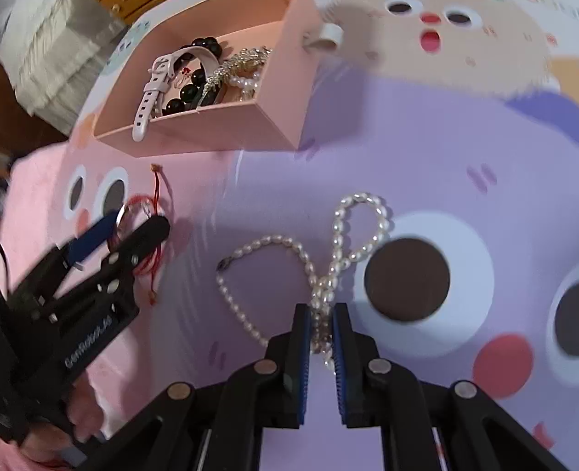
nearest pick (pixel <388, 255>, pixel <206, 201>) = pixel <388, 255>
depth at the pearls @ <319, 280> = 13.1 cm
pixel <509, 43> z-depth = 10.8 cm
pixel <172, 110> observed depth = 18.4 cm
